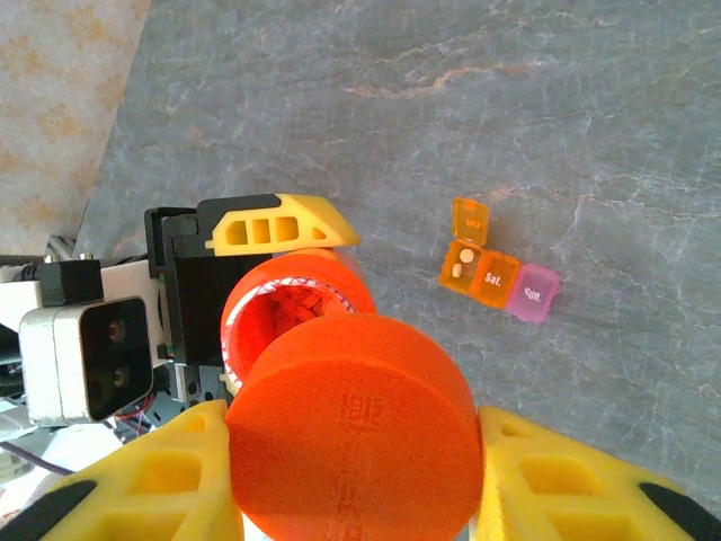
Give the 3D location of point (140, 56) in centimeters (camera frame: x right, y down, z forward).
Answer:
(-30.8, -28.7, 59.7)

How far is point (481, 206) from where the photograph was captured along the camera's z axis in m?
0.313

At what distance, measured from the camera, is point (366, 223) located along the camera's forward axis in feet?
1.365

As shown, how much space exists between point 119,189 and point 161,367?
1.606ft

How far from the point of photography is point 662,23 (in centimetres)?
30.1

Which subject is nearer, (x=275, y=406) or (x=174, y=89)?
(x=275, y=406)

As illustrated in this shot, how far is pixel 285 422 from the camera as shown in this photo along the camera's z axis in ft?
0.251

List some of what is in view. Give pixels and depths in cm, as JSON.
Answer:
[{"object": "grey table", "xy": [451, 102], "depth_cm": 37.7}, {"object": "containers", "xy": [497, 278], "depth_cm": 33.3}]

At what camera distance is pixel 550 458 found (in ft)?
0.229

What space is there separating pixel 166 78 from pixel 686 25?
0.555 m

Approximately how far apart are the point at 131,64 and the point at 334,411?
0.693m

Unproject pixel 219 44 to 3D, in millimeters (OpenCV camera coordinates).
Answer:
(-173, -264, 519)

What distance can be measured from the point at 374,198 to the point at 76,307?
29.2 cm

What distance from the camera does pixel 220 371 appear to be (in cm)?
20.6

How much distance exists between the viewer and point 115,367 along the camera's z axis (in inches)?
6.43

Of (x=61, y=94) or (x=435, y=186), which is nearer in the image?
(x=435, y=186)

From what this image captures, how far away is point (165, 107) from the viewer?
569mm

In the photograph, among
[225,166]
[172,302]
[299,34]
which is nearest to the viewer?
[172,302]
